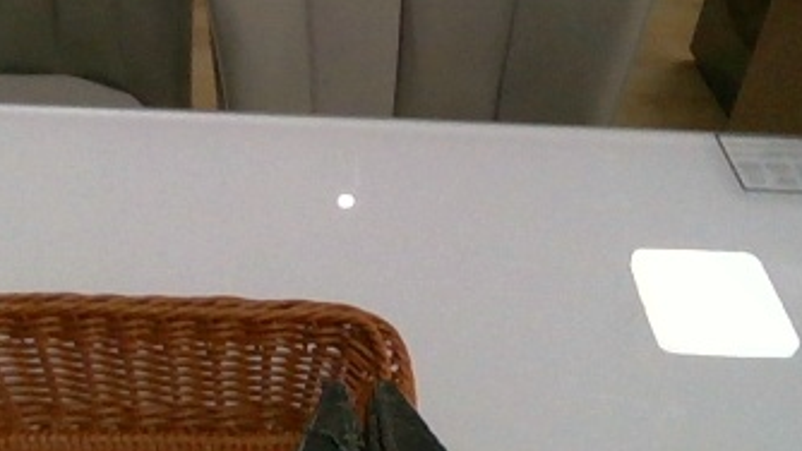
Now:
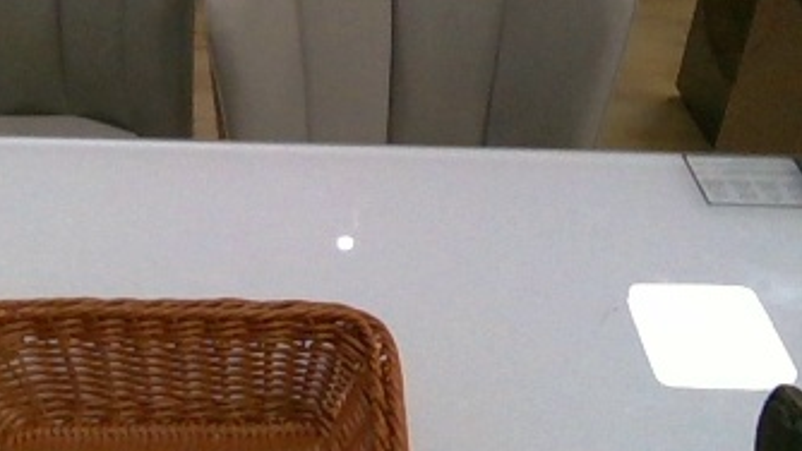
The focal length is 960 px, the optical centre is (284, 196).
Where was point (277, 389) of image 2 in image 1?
[275, 396]
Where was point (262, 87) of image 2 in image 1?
[264, 50]
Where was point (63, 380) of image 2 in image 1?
[40, 382]
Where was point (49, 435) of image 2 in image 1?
[24, 443]
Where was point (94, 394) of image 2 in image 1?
[74, 398]
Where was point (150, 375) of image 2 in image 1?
[135, 378]
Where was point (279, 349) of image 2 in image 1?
[279, 352]
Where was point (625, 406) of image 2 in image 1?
[655, 415]
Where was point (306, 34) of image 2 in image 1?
out of view
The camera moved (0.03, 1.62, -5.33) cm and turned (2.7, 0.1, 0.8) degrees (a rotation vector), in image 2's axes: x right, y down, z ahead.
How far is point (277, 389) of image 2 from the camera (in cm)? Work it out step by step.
Match in image 1: (275, 396)
Lens distortion: small
With the camera's turn undone = (275, 396) rotated by (-2.7, -0.1, -0.8) degrees = (276, 444)
Disparity in y = 444 - 389 = 55 px
Pixels from centre = 444 - 196 = 248 px
Depth = (focal length * move down - pixels from centre * move ahead) / disparity = (960 * 1.62 - 248 * (-5.33)) / 55 = (1555.2 - (-1321.84)) / 55 = 2877.04 / 55 = 52.3 cm
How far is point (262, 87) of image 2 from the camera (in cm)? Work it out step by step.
Match in image 1: (264, 50)
Lens distortion: small
With the camera's turn undone = (264, 50) rotated by (-2.7, -0.1, -0.8) degrees = (261, 96)
Disparity in y = 96 - 87 = 9 px, too small to triangulate
Depth by eye: about 100.4 cm
